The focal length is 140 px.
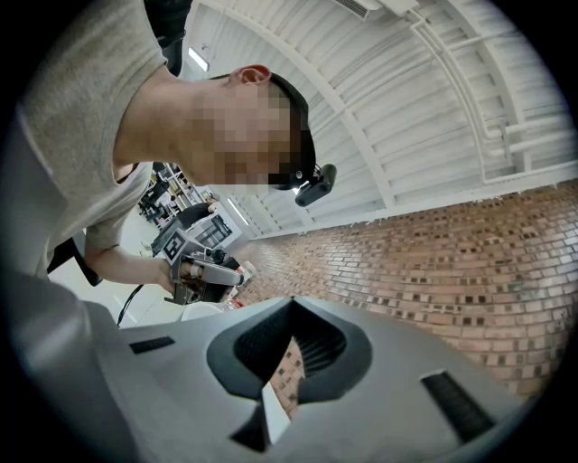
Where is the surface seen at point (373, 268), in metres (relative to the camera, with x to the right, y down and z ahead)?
(0.668, 0.296, 0.976)

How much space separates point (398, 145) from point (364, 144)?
0.390 meters

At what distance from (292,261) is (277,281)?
1.207 feet

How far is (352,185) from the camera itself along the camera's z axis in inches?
72.33

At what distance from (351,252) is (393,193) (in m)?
0.992

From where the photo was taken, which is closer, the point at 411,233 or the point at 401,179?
the point at 411,233

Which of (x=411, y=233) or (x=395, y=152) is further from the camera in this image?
(x=395, y=152)

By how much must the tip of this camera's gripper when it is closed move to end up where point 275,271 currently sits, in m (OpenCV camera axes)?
(-0.206, 0.557, 1.892)

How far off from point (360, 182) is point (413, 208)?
2.586 ft

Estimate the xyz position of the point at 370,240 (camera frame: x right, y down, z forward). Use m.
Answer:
(0.810, 0.098, 1.253)

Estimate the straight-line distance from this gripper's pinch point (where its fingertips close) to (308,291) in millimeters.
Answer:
1253

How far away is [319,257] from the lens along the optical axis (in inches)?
63.58

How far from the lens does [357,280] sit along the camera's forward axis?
0.984m

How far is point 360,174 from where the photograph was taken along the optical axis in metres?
1.639

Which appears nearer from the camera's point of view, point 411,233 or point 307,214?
point 411,233

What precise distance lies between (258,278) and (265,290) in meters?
0.457

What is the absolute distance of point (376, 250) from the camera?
3.636 feet

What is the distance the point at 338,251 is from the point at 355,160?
120.5 cm

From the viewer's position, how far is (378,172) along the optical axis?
4.593 feet

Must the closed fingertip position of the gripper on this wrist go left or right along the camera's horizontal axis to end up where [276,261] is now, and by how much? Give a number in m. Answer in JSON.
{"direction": "left", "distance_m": 0.218}

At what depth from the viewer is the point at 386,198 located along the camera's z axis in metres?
1.487

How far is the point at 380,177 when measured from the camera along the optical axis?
1.421m

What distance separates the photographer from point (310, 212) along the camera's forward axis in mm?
2832

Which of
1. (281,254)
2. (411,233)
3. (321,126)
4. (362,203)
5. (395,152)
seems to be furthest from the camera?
(281,254)

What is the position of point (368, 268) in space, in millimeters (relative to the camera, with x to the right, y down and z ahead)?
(640, 303, 1013)

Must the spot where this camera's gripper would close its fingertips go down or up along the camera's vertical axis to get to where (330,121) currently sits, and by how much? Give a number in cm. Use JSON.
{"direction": "up", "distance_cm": 145.9}

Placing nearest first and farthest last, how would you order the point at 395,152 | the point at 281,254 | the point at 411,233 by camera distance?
1. the point at 411,233
2. the point at 395,152
3. the point at 281,254
